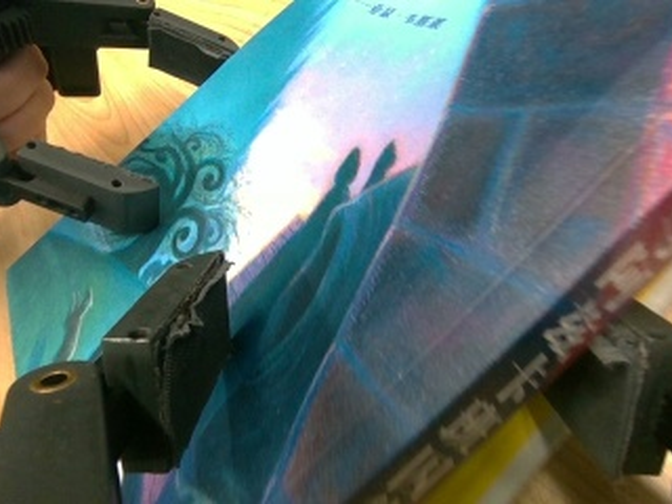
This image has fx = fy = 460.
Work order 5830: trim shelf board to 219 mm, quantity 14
Q: For the point at x=509, y=463 and the spot at pixel x=305, y=95, whose distance to the camera is larger?
A: spot at pixel x=305, y=95
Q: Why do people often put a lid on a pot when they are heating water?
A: A lid holds in heat and steam, so the water comes to a boil faster.
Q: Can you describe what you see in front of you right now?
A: I see an illustrated book or similar item with teal, blue and pink artwork, tilted over a light wood-grain surface, with pale lettering along its dark spine. Black gripper parts reach in around it, and something yellow shows beneath it at the lower right. Part of a hand is visible at the left edge.
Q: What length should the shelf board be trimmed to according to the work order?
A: The shelf board should be trimmed to 219 mm.
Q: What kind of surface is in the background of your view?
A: A light wood-grain surface
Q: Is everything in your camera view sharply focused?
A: No, the image is soft, and the lettering on the dark spine is especially blurry.
